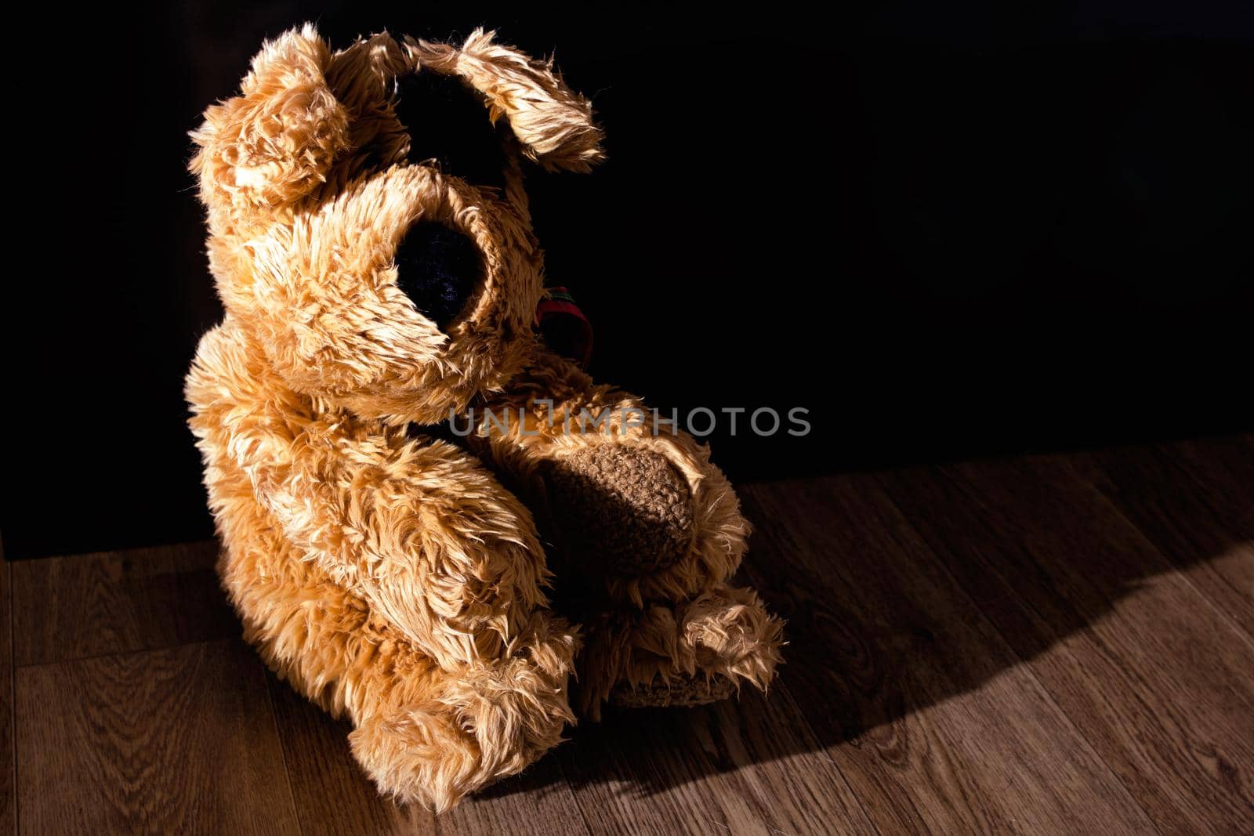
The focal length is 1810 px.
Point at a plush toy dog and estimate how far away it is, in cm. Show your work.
Position in the image: (382, 459)
Endpoints: (300, 33), (551, 741)
Span in the image = √((551 - 300)² + (741 - 33)²) = 751 px
Real span ≈ 29.0 cm
Depth = focal length × real span / span in the image = 1810 × 29.0 / 751 = 69.9 cm
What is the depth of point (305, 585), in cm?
74.0
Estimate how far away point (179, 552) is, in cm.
85.0
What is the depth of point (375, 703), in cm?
71.9
